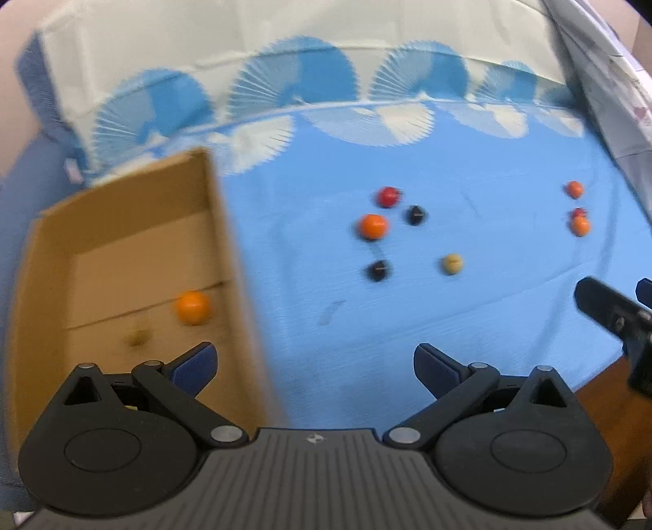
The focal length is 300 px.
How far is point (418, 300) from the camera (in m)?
0.360
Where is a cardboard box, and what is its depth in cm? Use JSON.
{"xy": [109, 258], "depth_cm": 37.2}
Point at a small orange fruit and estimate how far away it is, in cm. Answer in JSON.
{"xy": [193, 304], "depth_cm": 30.3}
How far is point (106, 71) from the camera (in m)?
0.371
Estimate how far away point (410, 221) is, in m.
0.419
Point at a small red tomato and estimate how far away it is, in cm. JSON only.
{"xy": [388, 197], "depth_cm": 42.7}
